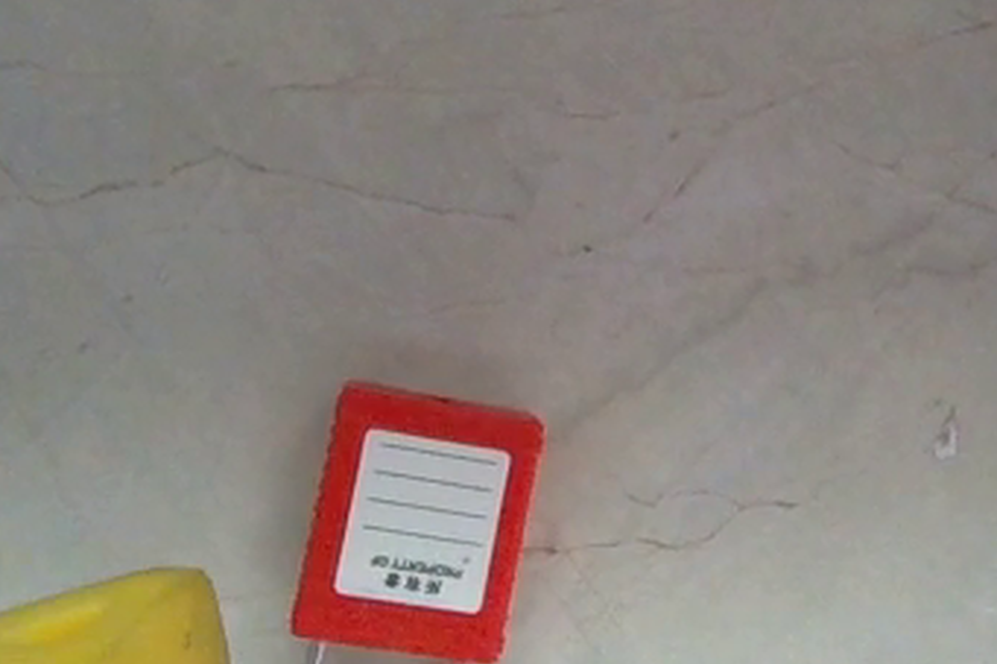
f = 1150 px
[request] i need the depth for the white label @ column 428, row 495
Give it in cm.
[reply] 20.9 centimetres
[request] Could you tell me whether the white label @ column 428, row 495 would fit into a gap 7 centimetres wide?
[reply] yes
